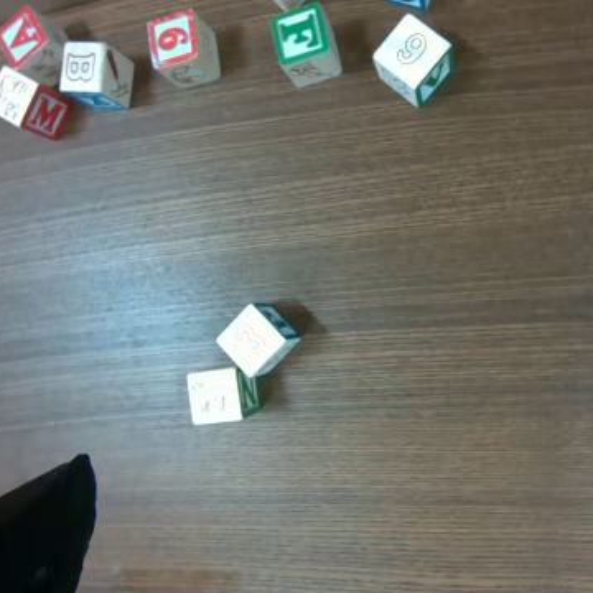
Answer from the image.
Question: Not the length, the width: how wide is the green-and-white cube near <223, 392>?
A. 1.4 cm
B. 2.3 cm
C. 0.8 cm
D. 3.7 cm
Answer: D. 3.7 cm

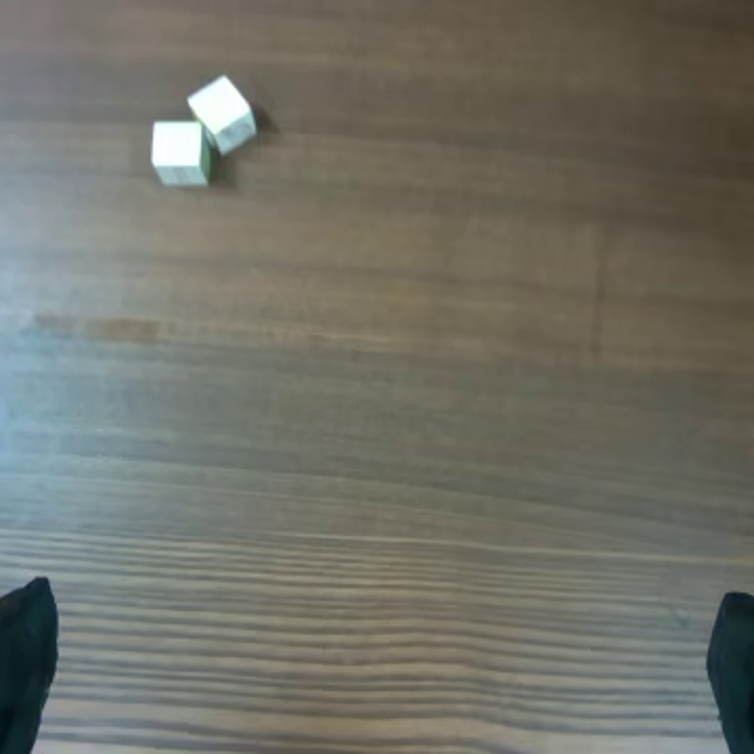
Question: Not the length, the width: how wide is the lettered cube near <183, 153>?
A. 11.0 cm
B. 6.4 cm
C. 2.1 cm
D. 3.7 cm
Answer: D. 3.7 cm

